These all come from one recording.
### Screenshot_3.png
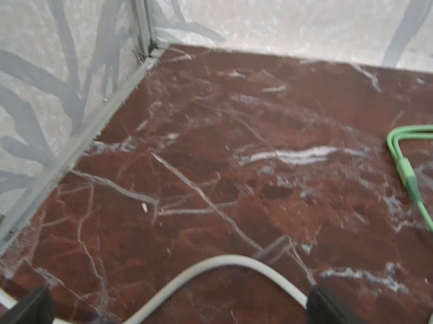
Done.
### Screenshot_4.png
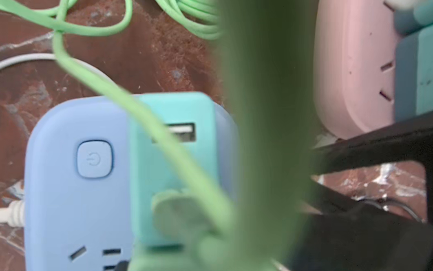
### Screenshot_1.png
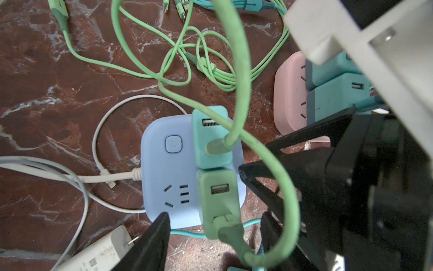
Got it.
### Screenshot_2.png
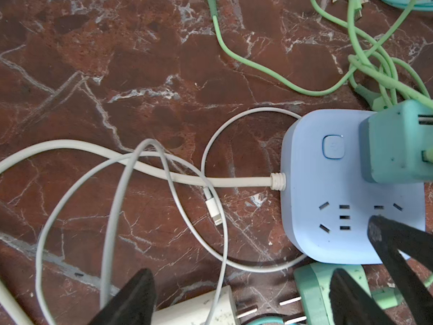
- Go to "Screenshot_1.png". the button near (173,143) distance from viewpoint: 14.3 centimetres.
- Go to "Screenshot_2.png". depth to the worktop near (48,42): 20.6 centimetres.
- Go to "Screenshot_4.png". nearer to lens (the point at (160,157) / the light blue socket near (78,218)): The point at (160,157).
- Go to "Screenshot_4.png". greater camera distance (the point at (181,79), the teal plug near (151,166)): The point at (181,79).
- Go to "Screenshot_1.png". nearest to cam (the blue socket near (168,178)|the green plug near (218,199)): The green plug.
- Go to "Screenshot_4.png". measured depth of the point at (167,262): 7.6 centimetres.
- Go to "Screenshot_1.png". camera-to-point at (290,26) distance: 7.8 centimetres.
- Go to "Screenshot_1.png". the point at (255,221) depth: 17.3 centimetres.
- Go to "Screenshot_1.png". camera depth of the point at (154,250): 7.2 centimetres.
